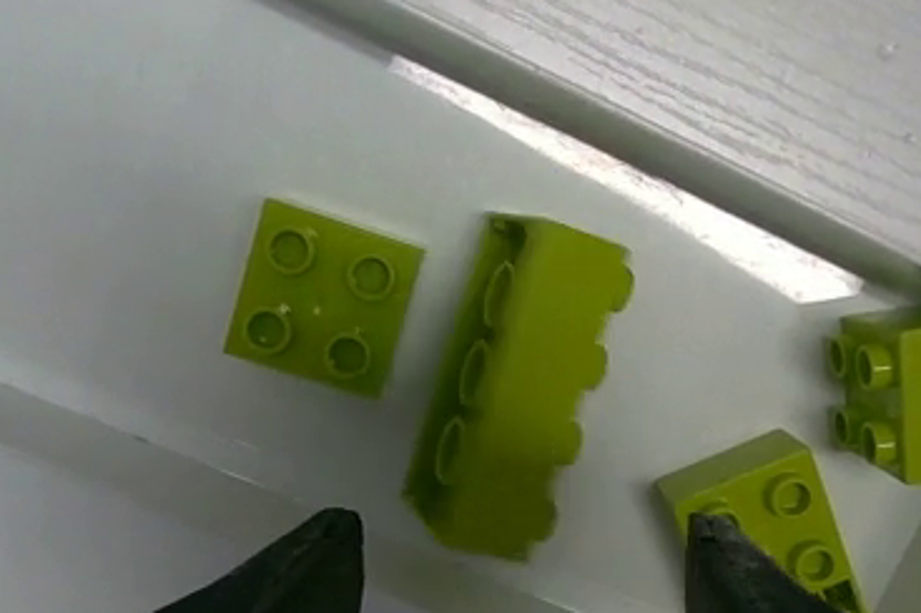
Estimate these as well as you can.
### If a person nudged the lime brick near (917, 415) into line with the gripper, toward which side of the image would they nudge it?
(A) right (B) left
B

### To get the lime brick near (917, 415) over to the green brick near (327, 287), would it have to go right or left in the image?
(A) right (B) left
B

### In screen terms, is the green brick near (327, 287) up or down from the lime brick near (917, 415)?
(A) up (B) down
A

